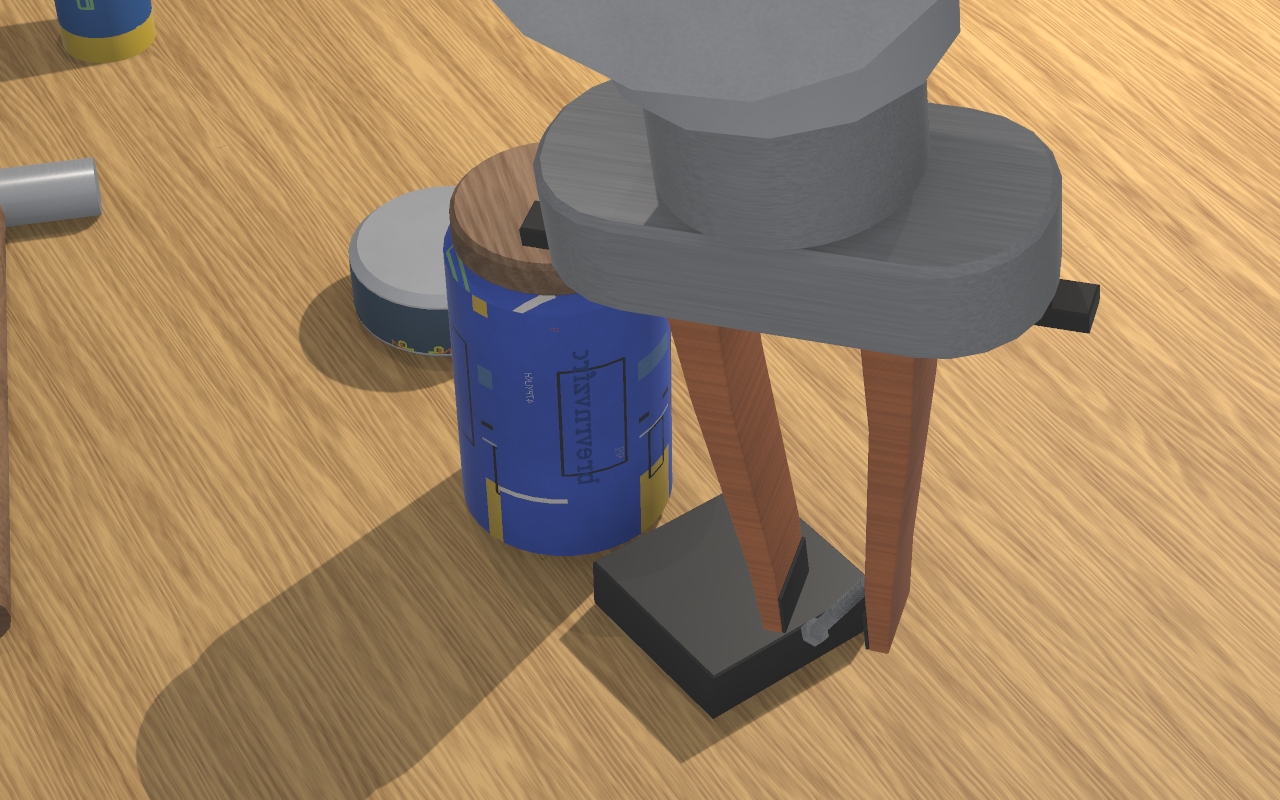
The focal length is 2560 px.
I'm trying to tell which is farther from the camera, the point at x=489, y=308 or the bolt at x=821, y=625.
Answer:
point at x=489, y=308
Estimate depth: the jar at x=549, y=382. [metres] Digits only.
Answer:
0.956
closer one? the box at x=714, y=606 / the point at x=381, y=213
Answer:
box at x=714, y=606
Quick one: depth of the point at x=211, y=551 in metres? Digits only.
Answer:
1.030
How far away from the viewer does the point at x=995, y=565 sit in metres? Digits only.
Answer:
1.018
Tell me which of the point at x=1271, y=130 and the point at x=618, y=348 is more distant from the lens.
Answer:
point at x=1271, y=130
